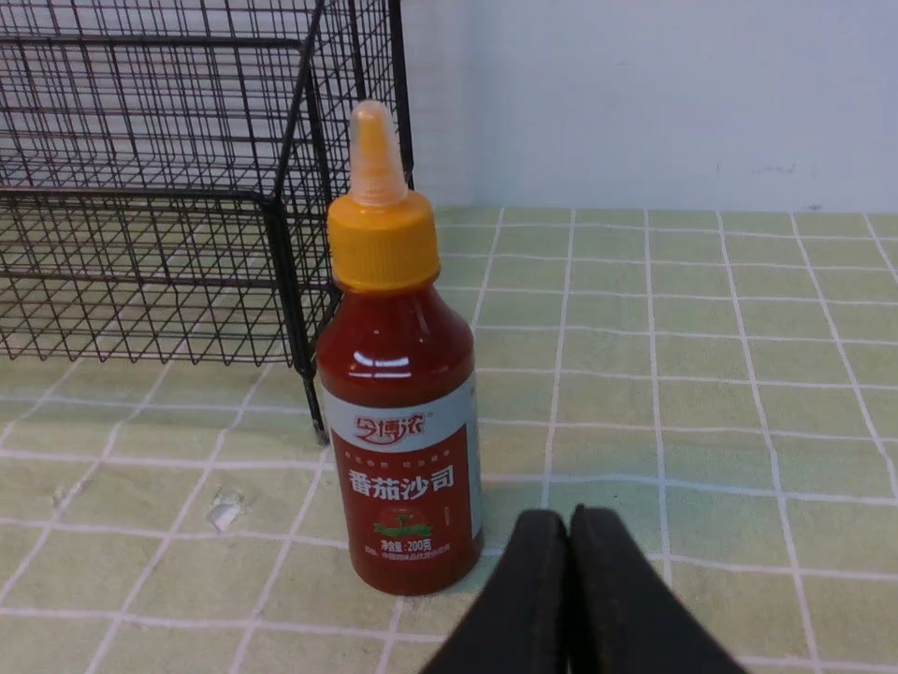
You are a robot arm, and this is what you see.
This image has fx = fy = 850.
Query: For someone facing the lens head-on, which arm, right or left, would have to reach across their body to touch the rack seen at (137, 118)?
Options: left | right
Result: left
Query: If the robot turns its camera a little to the right, does the rack seen at (137, 118) move toward the middle of the view?
Options: yes | no
Result: no
